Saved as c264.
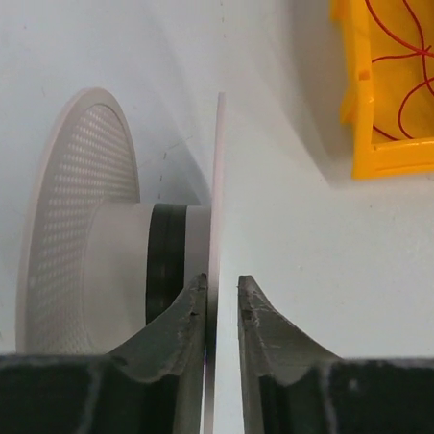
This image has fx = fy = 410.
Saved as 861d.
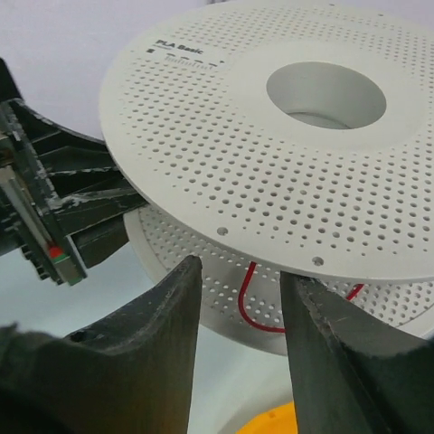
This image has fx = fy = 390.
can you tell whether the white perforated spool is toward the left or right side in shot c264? left
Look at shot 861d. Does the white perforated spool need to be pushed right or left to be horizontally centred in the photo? left
